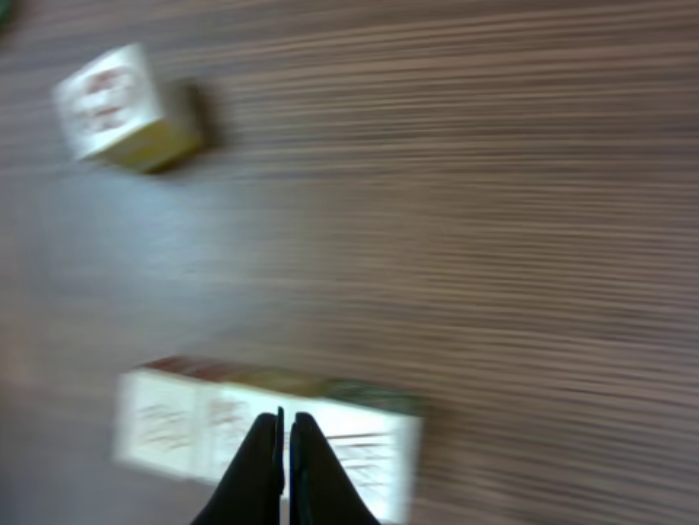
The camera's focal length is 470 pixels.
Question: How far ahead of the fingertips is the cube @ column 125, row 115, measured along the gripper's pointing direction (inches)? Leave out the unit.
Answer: 3.5

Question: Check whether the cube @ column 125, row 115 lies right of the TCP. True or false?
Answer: false

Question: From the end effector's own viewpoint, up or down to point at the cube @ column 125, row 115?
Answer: up

